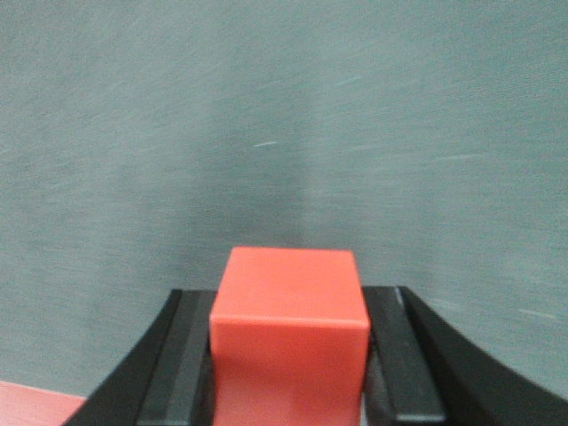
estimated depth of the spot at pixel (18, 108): 26.0 cm
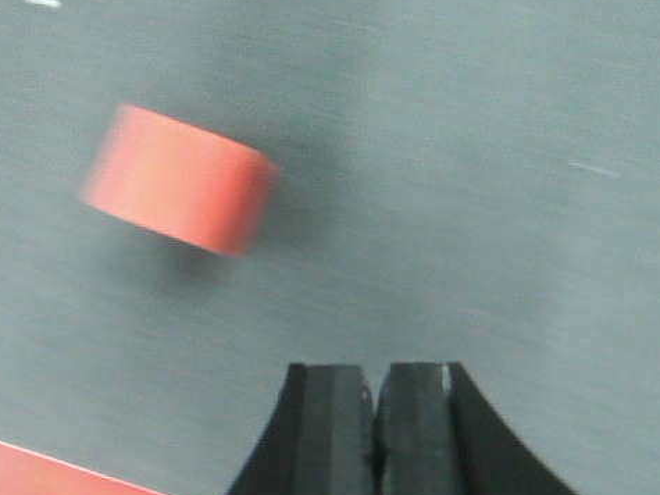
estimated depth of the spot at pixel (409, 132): 23.4 cm
